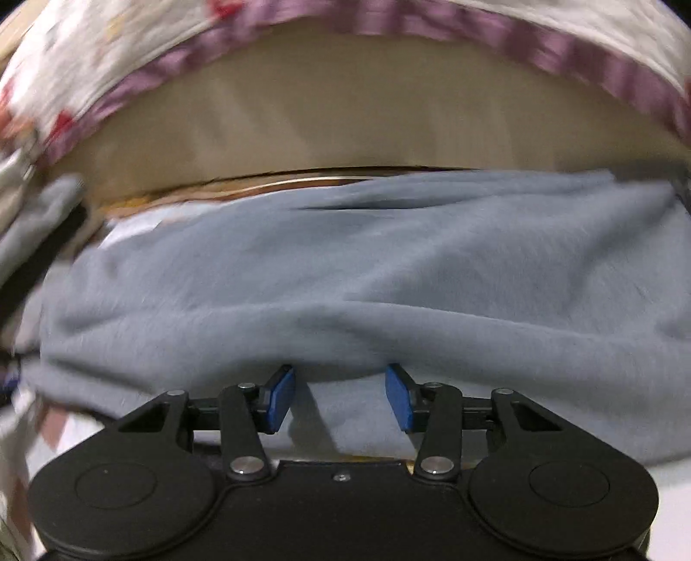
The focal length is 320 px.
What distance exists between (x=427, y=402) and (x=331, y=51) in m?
0.335

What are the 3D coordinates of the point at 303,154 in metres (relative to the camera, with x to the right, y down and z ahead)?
(-0.050, -0.184, 0.370)

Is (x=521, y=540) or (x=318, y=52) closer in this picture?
(x=521, y=540)

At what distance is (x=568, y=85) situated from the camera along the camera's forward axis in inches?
7.94

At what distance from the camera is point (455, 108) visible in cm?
27.7

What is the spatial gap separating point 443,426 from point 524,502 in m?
0.032

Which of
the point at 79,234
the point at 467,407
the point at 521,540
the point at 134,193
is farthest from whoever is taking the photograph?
the point at 134,193

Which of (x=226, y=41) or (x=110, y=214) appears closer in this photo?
(x=226, y=41)

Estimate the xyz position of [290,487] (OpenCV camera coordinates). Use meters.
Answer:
(-0.010, 0.035, 0.051)

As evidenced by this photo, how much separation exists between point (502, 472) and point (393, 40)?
1.107 feet

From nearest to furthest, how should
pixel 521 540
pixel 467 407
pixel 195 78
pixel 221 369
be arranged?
pixel 521 540 < pixel 467 407 < pixel 221 369 < pixel 195 78

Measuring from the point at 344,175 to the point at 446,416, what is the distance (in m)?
0.348

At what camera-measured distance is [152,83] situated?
300mm

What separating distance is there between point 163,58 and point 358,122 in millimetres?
275

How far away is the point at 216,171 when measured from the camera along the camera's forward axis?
1.375 ft

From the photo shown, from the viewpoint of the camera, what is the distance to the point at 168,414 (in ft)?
0.241

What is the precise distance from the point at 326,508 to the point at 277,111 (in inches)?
15.48

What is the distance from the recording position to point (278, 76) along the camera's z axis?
0.959 feet

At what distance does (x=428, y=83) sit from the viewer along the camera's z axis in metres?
0.263

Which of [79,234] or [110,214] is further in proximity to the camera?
[110,214]

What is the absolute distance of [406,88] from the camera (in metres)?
0.274

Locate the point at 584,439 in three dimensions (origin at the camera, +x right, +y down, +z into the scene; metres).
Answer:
(0.059, 0.034, 0.056)

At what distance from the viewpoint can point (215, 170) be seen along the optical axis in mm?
417
